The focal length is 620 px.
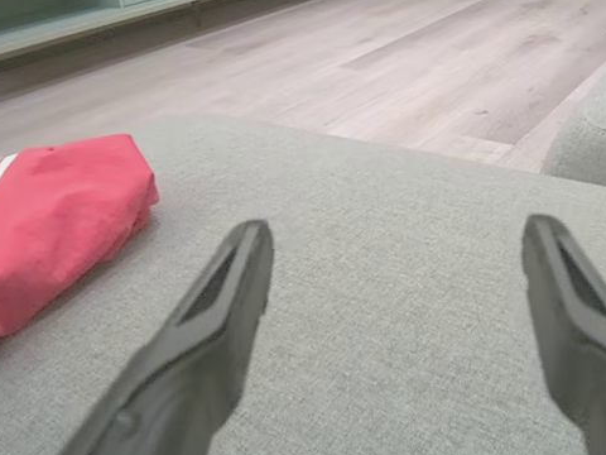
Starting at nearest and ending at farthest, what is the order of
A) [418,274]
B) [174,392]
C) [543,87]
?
[174,392] → [418,274] → [543,87]

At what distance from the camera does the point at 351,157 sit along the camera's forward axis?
47.8 centimetres

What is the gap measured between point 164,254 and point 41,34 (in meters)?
1.900

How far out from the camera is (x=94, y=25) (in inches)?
83.14

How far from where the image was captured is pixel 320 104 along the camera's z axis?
1656 millimetres

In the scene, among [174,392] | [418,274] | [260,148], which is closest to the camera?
[174,392]

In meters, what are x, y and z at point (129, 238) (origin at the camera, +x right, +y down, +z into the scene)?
(-0.104, 0.006, 0.396)

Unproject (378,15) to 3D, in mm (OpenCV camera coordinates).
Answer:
(306, -870, 2494)

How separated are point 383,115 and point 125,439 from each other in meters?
1.512

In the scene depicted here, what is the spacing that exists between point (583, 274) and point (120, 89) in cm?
204.0

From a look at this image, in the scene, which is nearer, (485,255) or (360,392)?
(360,392)

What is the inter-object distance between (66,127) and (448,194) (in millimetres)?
1557

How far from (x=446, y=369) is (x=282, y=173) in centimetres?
23.6

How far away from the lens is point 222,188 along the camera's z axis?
444 millimetres

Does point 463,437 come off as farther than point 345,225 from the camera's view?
No

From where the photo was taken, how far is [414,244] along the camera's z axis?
13.44 inches

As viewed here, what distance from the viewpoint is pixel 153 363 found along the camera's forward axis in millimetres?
81

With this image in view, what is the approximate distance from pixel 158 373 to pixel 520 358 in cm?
20.8

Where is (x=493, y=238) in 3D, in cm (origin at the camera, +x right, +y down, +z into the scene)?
(10.6, 0.6, 33.9)

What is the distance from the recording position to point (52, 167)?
39.3cm

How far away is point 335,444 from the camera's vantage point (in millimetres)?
238

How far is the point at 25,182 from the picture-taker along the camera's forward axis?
0.388 m

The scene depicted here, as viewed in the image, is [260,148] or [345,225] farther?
[260,148]
